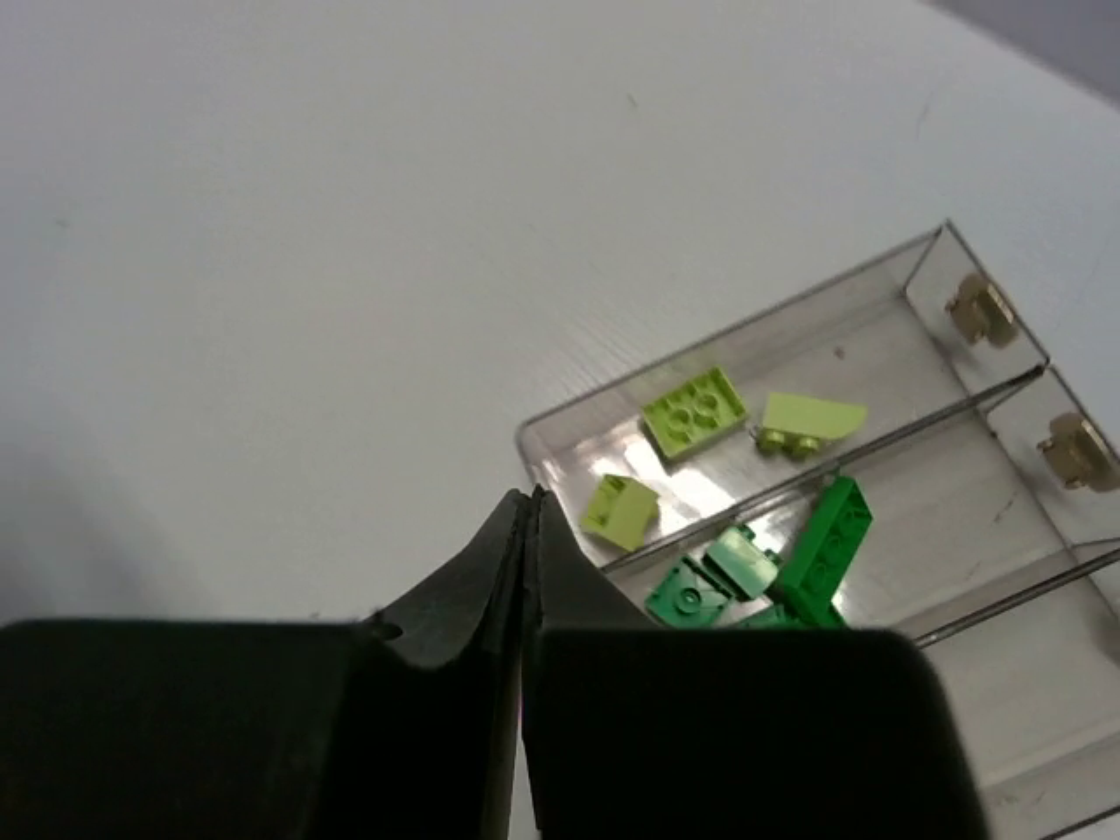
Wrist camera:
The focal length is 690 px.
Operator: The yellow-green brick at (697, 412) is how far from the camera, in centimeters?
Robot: 35.2 cm
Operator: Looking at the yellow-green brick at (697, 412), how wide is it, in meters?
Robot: 0.036 m
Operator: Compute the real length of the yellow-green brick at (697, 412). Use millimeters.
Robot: 50 mm
